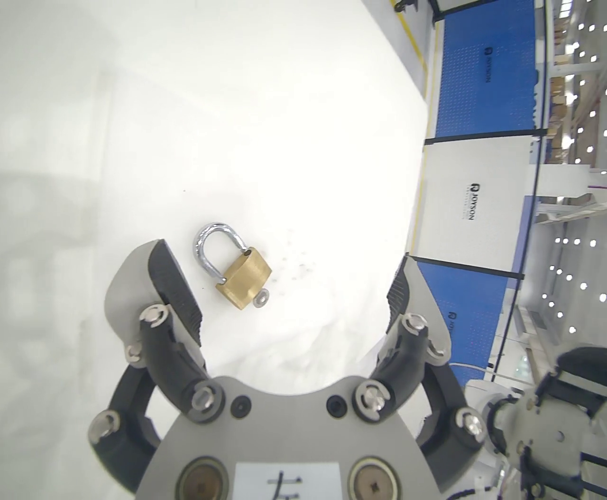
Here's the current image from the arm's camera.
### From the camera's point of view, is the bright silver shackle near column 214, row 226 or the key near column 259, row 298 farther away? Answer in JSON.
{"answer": "key"}

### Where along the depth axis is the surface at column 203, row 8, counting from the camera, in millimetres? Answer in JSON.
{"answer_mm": 132}

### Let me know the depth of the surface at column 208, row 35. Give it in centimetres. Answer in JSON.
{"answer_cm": 13.9}

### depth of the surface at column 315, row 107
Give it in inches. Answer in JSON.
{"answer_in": 8.9}

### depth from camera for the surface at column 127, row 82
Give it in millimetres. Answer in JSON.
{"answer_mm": 114}

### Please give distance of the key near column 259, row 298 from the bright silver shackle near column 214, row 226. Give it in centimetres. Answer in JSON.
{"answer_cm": 8.5}

